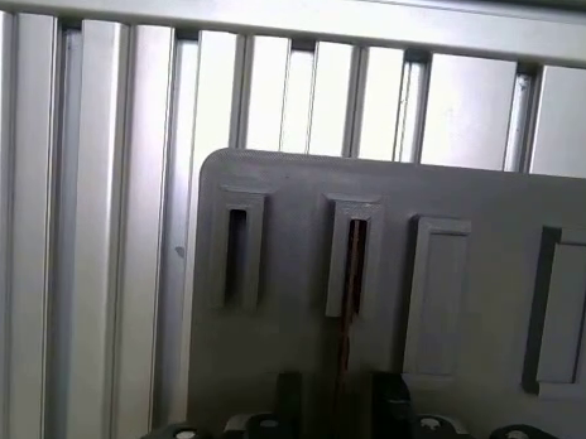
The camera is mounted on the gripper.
point-to-point distance the grey fixture plate at column 489, row 240–the slatted metal table at column 23, row 266	0.164 m
3D dist pixel column 86, row 153 to pixel column 382, row 217	0.104 m
the grey fixture plate at column 489, row 240 z distance from camera	0.169 m
the slatted metal table at column 23, row 266 distance to camera	0.177 m
pixel column 86, row 153 depth (from camera)	0.175 m
